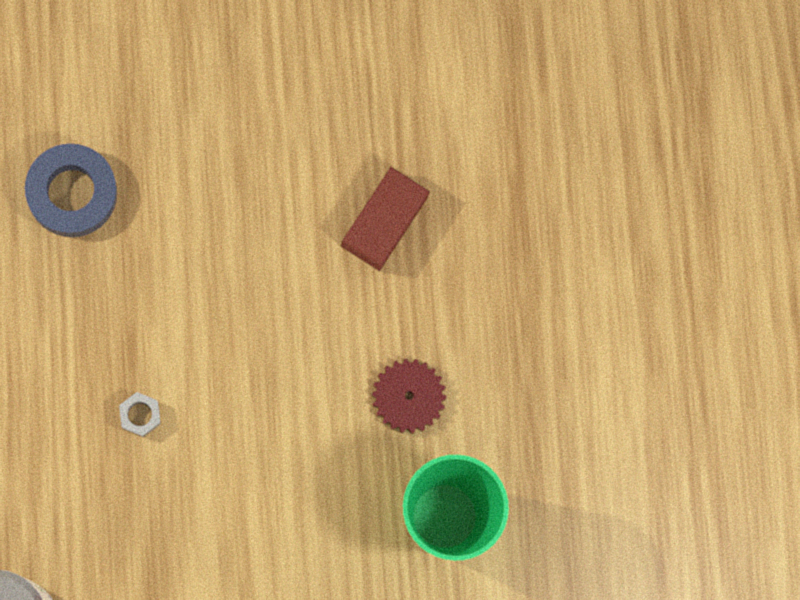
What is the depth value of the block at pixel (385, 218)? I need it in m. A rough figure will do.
1.7 meters

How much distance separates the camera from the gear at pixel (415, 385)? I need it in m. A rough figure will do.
1.7 meters

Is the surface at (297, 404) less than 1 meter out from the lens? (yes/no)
No

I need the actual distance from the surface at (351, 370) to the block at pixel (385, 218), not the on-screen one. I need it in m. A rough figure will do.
0.1 meters

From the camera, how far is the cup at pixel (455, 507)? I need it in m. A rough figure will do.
1.7 meters

